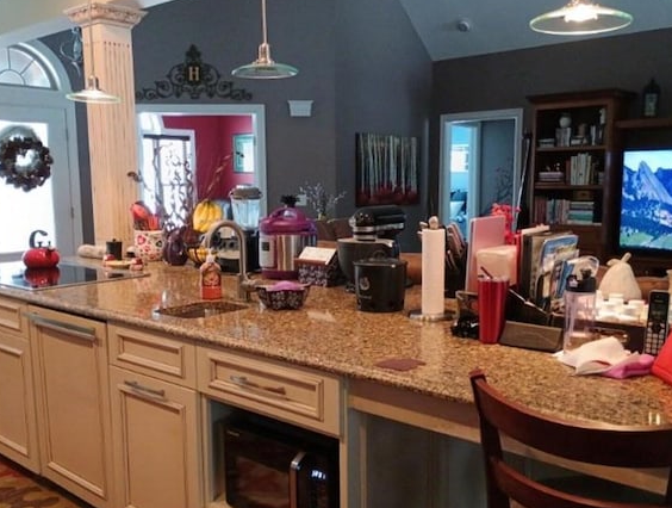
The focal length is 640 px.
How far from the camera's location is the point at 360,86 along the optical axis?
6.16 metres

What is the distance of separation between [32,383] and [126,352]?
74 centimetres

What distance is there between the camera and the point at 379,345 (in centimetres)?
177

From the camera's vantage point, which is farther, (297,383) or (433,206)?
(433,206)

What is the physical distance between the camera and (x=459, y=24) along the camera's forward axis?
6350mm

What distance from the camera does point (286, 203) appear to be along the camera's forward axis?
9.58ft

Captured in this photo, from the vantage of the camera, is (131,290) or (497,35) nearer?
(131,290)

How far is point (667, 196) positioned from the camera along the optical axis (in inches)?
214

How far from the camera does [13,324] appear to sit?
273 centimetres

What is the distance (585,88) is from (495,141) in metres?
1.91

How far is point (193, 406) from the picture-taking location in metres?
2.00

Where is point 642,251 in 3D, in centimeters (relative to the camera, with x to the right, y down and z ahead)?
(268, -3, 556)

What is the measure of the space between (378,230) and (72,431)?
4.74ft

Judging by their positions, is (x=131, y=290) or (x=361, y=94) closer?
(x=131, y=290)

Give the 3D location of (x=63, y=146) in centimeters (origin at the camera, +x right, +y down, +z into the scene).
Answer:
(-259, -103, 604)

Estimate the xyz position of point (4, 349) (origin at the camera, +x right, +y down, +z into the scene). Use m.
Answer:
(-1.47, 0.42, 2.81)

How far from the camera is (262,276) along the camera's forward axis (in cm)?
292

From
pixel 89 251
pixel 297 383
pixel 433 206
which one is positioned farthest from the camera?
pixel 433 206

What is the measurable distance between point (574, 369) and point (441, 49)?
5848mm

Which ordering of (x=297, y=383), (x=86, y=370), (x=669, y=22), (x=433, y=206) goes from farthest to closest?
(x=433, y=206) → (x=669, y=22) → (x=86, y=370) → (x=297, y=383)

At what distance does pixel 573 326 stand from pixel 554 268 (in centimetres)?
27

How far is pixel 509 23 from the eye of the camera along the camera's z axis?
6105 millimetres

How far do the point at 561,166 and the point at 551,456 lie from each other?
16.7ft
